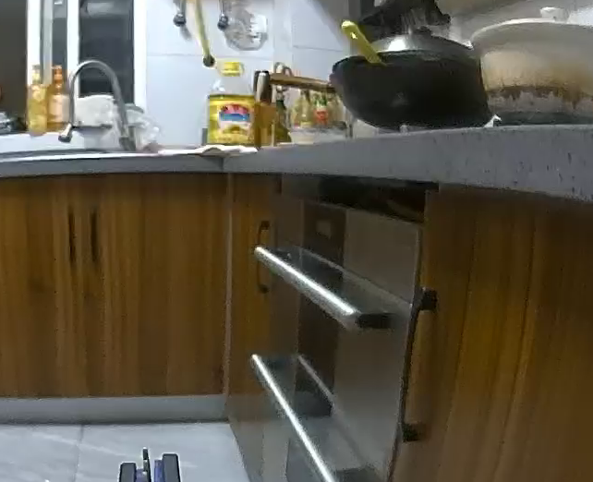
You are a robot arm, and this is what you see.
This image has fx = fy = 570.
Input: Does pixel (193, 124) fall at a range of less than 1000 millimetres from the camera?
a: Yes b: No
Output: b
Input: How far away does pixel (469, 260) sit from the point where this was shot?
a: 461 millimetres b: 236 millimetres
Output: a
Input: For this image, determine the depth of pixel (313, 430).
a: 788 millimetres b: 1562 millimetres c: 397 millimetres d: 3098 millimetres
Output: a
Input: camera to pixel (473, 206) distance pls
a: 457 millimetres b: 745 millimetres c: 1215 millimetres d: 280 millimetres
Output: a
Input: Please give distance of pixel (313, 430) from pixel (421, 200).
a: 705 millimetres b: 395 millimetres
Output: b
